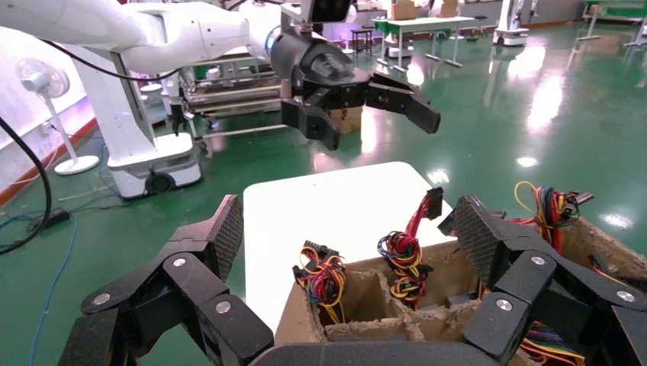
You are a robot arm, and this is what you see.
Q1. What's the range from the camera to the surface at (x=594, y=251) (cm)?
A1. 42.3cm

Q2. closer to camera: the surface at (x=569, y=230) or the surface at (x=362, y=218)?
A2. the surface at (x=569, y=230)

Q3. Between the surface at (x=619, y=184) and the surface at (x=574, y=90), which is at greater depth?
A3. the surface at (x=574, y=90)

Q4. The surface at (x=619, y=184) to the surface at (x=569, y=230), how far (cm)?
A4. 223.9cm

Q5. Say which is nearer to the lens: the surface at (x=581, y=157) or the surface at (x=629, y=323).
A5. the surface at (x=629, y=323)

Q6. Determine the distance from the surface at (x=362, y=218) to the surface at (x=581, y=157). Give it in cm.
A6. 229.0cm

Q7. Now find how far the surface at (x=594, y=251) is from the surface at (x=574, y=90). Give it in cm.
A7. 405.6cm

